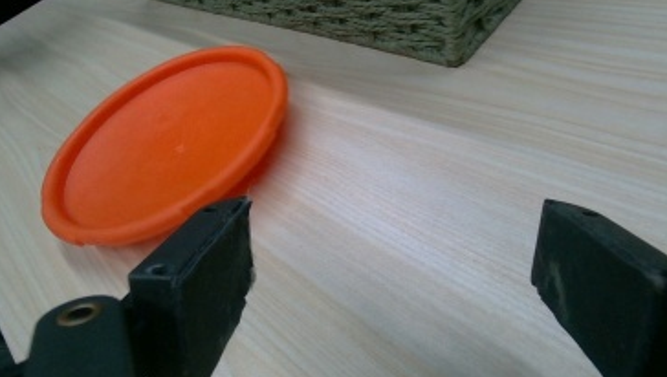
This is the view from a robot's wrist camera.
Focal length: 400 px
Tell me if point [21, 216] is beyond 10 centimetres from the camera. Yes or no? Yes
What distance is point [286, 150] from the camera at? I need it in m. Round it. 0.22 metres
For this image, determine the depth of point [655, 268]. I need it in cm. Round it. 6 centimetres
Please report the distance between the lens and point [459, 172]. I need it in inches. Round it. 7 inches
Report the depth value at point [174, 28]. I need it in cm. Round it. 37 centimetres
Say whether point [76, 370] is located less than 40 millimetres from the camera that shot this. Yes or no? No
